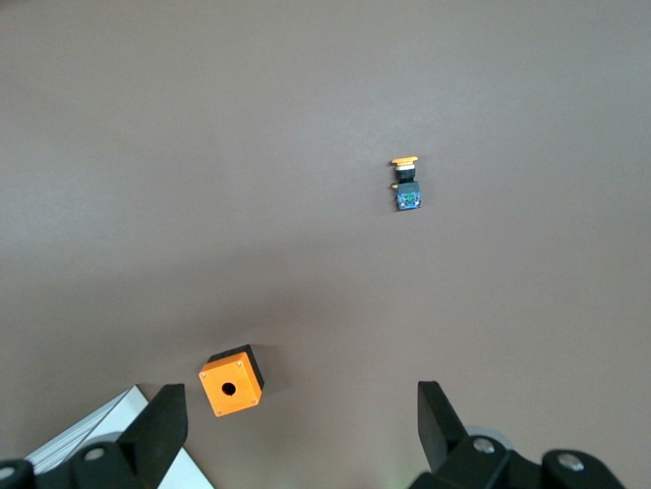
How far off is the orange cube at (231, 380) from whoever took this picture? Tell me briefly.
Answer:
In camera coordinates, the orange cube at (231, 380) has a depth of 23.6 inches.
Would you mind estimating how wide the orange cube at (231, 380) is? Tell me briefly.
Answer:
The estimated width of the orange cube at (231, 380) is 3.4 inches.
